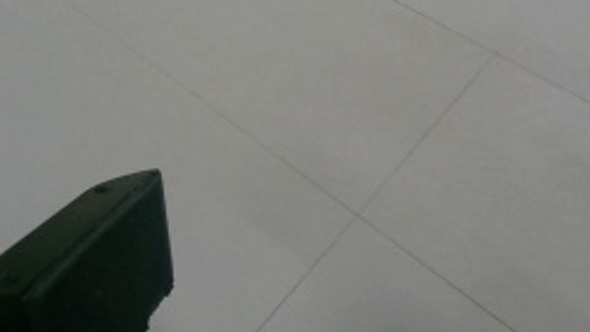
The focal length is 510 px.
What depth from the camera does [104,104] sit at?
0.790 ft

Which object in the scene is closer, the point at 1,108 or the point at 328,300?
the point at 328,300

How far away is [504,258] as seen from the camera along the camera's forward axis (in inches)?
6.74

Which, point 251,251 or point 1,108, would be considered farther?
point 1,108

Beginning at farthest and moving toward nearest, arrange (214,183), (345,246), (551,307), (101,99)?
(101,99) → (214,183) → (345,246) → (551,307)

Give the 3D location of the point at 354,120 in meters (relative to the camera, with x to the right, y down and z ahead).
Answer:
(0.025, -0.019, 0.209)

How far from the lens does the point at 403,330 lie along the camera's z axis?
0.168 m

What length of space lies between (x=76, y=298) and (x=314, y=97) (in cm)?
16.1

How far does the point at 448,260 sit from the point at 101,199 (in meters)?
0.127

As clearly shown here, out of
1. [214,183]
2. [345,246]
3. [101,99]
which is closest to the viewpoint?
[345,246]

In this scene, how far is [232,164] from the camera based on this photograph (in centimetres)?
21.2

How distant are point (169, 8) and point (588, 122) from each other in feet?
0.657

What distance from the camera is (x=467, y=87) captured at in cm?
20.5

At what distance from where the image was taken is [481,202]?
0.182m

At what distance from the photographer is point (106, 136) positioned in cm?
23.2

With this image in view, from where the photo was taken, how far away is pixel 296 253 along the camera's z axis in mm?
189

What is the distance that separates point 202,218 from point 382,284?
0.246 feet

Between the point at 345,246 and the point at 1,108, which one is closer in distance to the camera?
the point at 345,246

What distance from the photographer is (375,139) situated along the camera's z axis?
0.203 m

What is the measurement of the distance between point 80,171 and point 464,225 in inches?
6.27

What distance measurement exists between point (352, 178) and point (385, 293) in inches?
1.82

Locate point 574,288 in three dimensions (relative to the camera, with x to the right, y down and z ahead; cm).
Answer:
(9.4, 4.2, 16.1)

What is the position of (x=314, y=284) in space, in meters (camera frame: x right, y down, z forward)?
(0.008, 0.042, 0.183)
